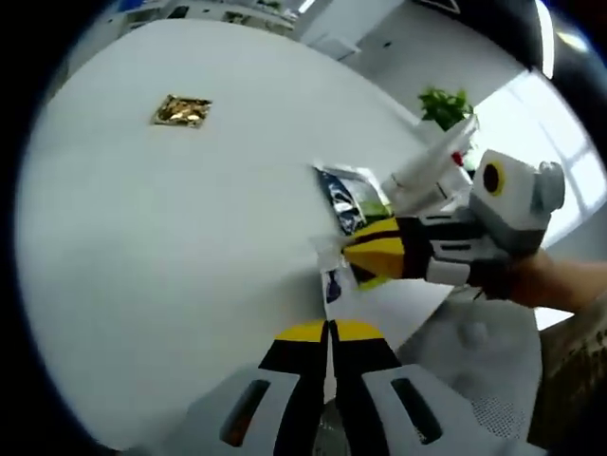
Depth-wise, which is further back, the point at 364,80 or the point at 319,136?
the point at 364,80

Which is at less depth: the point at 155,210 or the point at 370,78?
the point at 155,210

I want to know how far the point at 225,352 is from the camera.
100 millimeters

